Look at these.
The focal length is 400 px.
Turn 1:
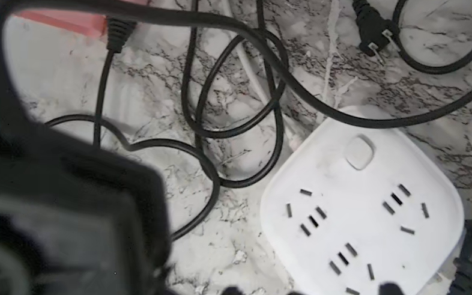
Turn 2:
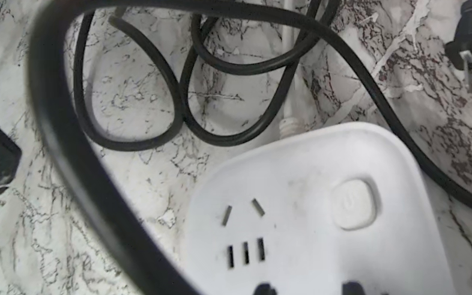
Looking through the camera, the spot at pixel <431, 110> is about 0.163 m away.
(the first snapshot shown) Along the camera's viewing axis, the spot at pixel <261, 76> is 0.307 m out.
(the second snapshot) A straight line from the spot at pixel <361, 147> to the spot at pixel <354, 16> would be 0.078 m long.
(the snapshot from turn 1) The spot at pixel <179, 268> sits 0.304 m from the camera.
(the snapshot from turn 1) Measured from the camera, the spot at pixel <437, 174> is 0.210 m away.
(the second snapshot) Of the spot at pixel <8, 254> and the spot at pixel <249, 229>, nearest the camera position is the spot at pixel <249, 229>.
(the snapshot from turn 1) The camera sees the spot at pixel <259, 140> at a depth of 0.296 m.
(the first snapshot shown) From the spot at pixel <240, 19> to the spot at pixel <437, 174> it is 0.194 m.
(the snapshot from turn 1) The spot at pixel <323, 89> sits 0.281 m from the camera.
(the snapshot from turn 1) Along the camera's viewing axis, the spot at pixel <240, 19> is 0.326 m out.
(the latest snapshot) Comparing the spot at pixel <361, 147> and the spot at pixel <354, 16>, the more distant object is the spot at pixel <354, 16>.
